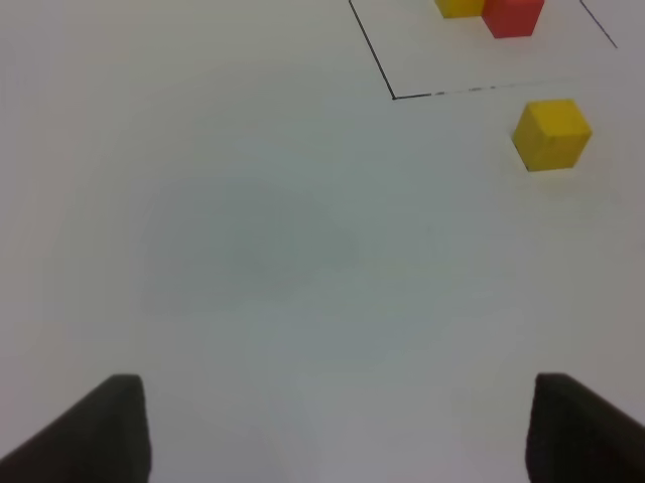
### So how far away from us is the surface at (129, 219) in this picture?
Approximately 44.4 centimeters.

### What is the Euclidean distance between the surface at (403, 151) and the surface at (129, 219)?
Approximately 21.9 centimeters.

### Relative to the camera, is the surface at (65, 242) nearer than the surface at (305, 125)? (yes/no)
Yes.

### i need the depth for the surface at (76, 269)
Approximately 41.8 centimeters.

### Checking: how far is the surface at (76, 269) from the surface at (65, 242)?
Approximately 2.6 centimeters.

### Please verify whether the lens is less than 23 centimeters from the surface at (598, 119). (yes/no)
No.

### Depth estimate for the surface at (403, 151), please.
Approximately 49.5 centimeters.

